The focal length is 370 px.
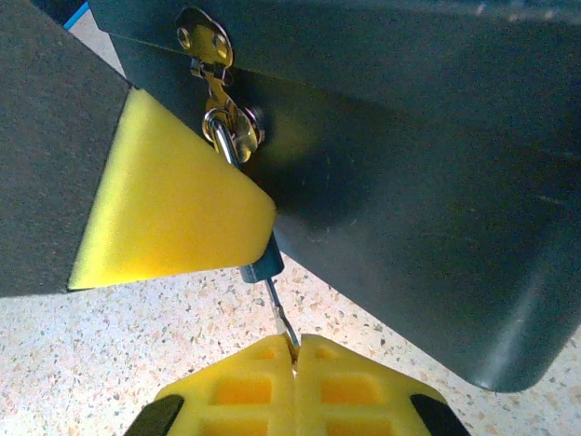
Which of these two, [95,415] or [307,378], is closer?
[307,378]

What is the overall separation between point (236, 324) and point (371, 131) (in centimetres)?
13.9

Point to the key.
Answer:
(280, 315)

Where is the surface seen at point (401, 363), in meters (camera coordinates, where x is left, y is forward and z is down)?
(-0.043, 0.141, 0.057)

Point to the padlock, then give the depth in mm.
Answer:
[261,263], 88 mm

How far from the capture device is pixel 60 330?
23.6 centimetres

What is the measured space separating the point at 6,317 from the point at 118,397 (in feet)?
0.476

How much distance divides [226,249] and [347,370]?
35 mm

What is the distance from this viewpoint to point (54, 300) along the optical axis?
253 mm

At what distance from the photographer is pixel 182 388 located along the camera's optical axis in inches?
2.61

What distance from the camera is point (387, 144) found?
6.6 centimetres

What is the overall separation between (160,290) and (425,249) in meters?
0.179

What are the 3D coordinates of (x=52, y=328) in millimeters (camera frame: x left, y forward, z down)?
(159, 240, 74)

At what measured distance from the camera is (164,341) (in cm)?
19.5

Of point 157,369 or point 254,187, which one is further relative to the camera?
point 157,369

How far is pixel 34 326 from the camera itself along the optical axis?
24.9cm

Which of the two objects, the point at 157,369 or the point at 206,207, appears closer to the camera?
the point at 206,207

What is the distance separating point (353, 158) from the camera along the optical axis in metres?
0.075

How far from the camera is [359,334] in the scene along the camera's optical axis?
152 millimetres
